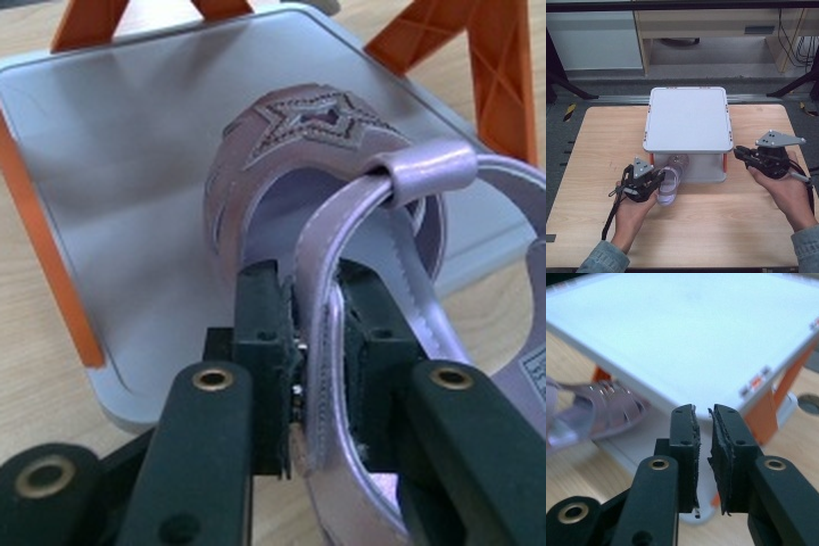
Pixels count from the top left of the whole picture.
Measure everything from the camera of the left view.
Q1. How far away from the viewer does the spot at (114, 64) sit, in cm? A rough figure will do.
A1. 30cm.

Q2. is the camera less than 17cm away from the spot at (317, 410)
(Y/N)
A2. Y.

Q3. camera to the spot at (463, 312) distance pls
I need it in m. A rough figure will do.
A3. 0.22m.

